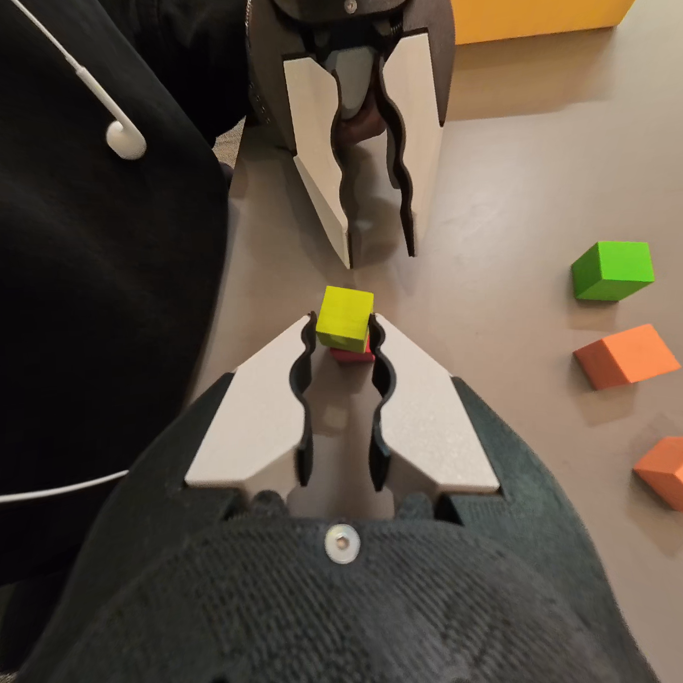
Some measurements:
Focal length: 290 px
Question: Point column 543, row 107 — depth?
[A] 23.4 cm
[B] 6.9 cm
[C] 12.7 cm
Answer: A

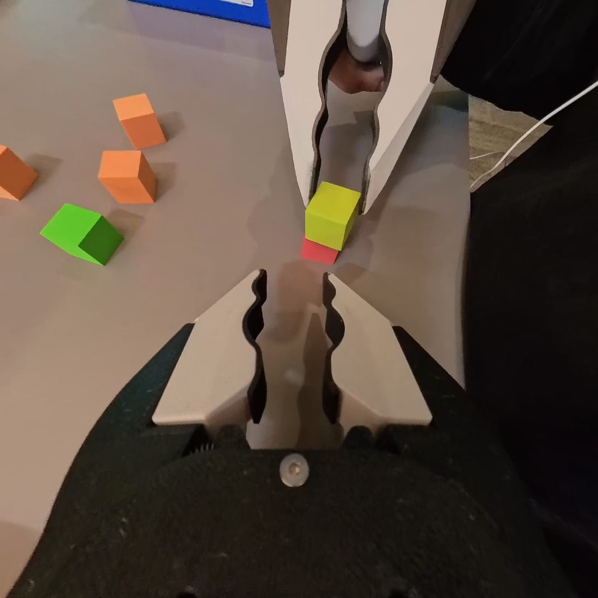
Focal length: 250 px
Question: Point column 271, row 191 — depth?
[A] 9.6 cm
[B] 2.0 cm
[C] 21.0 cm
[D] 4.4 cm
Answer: C

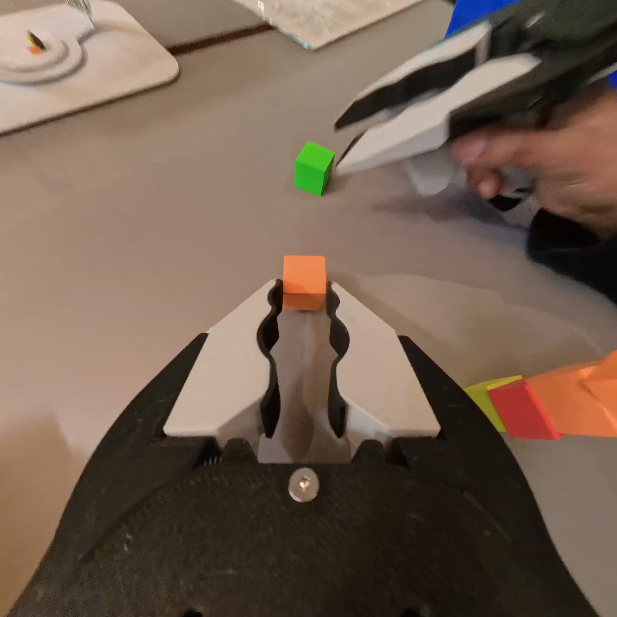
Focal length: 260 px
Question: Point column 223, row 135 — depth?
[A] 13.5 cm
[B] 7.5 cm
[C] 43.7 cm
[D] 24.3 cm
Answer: D

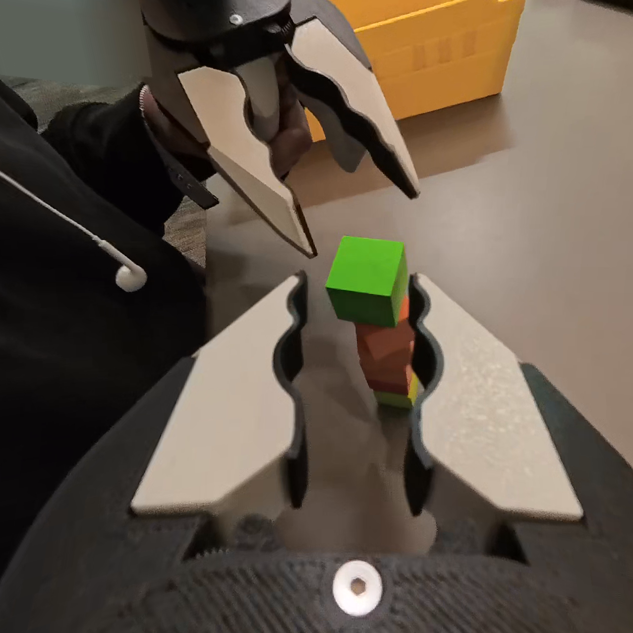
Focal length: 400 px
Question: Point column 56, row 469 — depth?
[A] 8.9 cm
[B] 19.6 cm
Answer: B

